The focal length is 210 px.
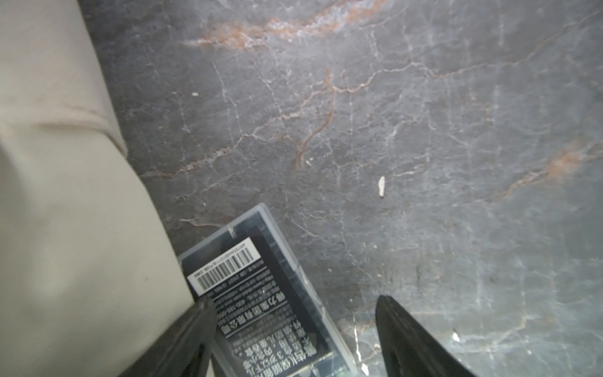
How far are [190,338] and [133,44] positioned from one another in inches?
4.81

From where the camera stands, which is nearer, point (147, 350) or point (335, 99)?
point (147, 350)

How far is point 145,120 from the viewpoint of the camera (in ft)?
0.337

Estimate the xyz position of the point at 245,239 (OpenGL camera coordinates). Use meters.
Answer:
(-0.024, -0.023, -0.101)

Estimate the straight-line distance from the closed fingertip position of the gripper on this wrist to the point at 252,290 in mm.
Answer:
22

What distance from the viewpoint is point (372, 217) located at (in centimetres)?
10.2

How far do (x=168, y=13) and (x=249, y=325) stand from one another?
14.2 centimetres

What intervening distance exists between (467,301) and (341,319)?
63 mm

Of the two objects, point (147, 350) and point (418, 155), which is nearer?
point (147, 350)

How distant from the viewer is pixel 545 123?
9.7 cm

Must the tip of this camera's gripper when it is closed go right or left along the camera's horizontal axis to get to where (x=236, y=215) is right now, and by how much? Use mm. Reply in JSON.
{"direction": "left", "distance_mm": 30}

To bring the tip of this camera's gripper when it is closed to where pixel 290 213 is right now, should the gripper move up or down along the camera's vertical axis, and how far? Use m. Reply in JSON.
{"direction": "up", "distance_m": 0.039}

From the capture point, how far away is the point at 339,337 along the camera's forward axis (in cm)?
10.2

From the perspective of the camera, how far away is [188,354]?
2.91 inches

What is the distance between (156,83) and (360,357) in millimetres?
161

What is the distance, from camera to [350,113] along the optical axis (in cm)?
10.0

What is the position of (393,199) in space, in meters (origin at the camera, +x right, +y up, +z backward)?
(0.048, -0.005, -0.102)

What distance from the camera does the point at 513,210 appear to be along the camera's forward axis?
3.96 inches

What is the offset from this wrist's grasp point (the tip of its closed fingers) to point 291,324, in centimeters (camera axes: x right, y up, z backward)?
(-0.3, -0.9, -0.4)

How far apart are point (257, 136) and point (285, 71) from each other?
1.22 inches

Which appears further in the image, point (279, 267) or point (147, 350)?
point (279, 267)

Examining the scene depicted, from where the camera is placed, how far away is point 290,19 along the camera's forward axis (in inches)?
3.81

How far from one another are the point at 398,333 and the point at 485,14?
0.433 ft

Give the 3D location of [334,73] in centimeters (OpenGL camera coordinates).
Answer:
(1.8, 5.0, -9.8)

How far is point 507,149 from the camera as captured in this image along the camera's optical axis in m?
0.098
